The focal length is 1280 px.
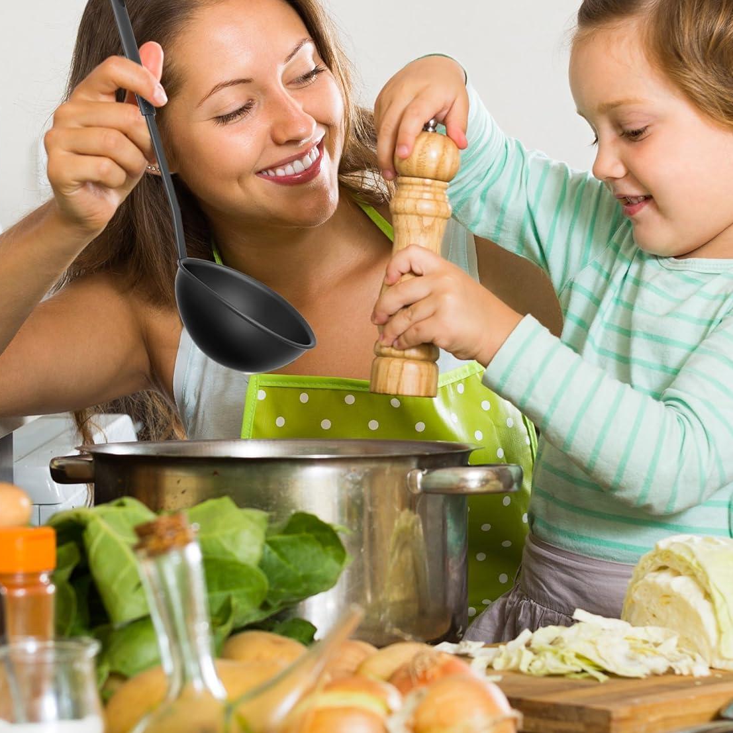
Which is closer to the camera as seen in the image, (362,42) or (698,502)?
(698,502)

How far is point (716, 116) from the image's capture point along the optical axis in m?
1.08

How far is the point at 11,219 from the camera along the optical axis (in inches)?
119

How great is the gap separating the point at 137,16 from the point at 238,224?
261mm

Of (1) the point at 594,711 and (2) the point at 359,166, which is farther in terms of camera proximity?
(2) the point at 359,166

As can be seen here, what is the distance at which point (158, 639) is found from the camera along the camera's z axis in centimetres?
57

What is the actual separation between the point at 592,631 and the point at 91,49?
1019 millimetres

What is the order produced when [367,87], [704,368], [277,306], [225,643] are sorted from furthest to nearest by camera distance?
[367,87], [277,306], [704,368], [225,643]

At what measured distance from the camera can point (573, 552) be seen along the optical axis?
3.82ft

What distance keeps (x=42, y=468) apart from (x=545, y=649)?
111cm

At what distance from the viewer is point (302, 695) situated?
0.52 m

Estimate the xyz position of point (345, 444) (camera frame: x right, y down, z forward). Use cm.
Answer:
(-2, 6, 96)

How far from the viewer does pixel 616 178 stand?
1094mm

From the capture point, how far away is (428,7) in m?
3.00

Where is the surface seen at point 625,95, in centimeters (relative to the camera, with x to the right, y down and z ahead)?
(22, -23, 108)

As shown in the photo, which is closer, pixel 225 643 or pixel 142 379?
pixel 225 643

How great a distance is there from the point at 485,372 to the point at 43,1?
235 cm

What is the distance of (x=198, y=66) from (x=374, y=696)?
92cm

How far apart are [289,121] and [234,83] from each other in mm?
76

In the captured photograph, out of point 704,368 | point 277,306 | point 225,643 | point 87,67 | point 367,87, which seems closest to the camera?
point 225,643

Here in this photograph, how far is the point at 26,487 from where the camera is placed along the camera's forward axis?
1.68 metres

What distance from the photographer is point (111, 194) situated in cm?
114

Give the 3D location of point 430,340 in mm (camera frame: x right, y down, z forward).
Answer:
(48, -19, 959)
